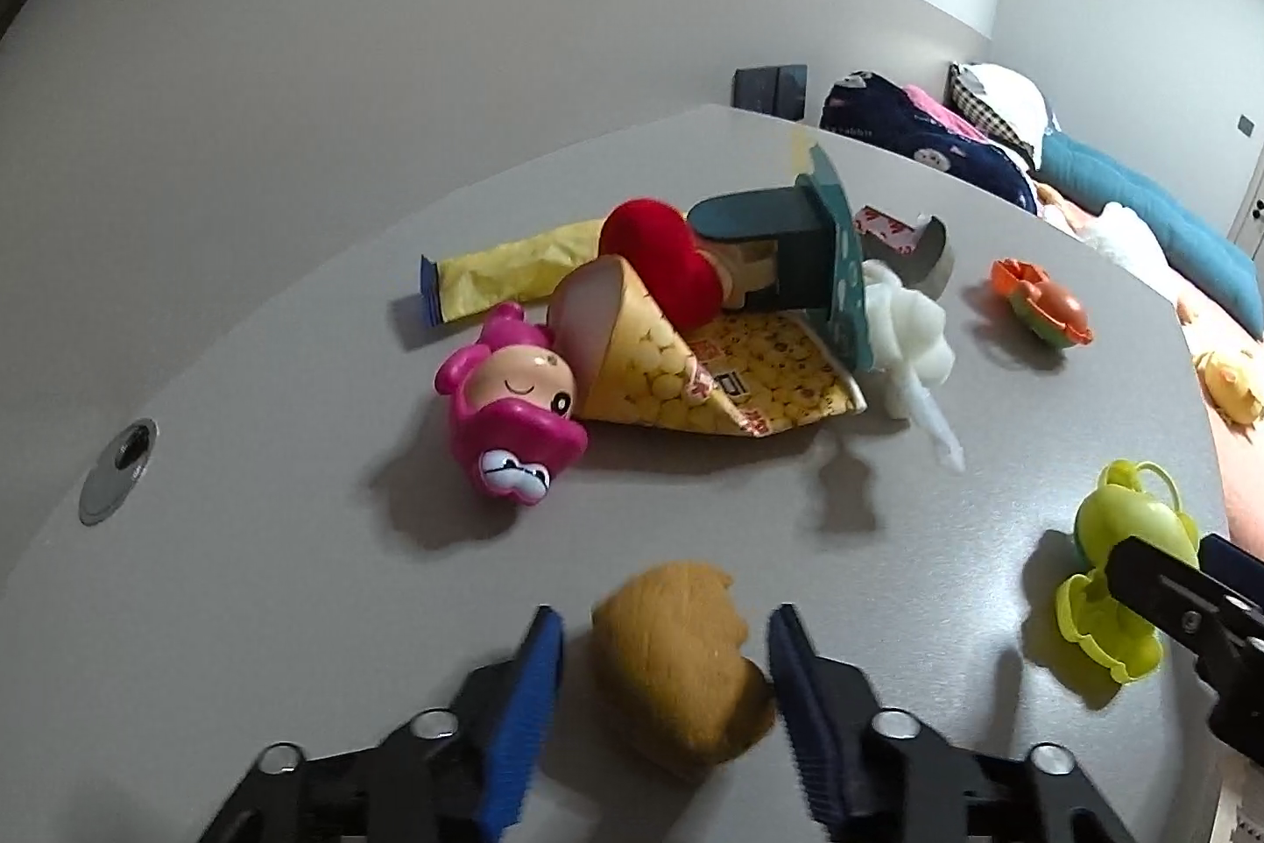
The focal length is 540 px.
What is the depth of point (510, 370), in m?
0.134
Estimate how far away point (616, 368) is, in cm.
14.2
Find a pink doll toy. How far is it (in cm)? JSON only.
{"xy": [509, 425], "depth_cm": 12.8}
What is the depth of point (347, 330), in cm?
20.5
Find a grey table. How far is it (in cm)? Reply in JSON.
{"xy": [272, 600], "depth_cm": 12.9}
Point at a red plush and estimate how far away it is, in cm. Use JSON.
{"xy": [658, 258], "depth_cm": 14.9}
